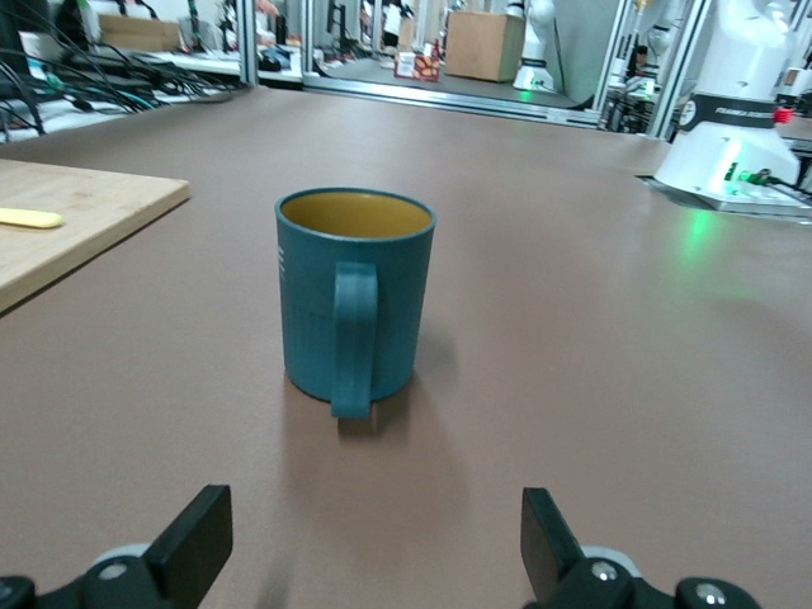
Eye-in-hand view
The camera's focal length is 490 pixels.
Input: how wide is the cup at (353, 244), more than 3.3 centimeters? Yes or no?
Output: yes
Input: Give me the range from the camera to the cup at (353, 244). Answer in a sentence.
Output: The range from the camera to the cup at (353, 244) is 214 millimeters.
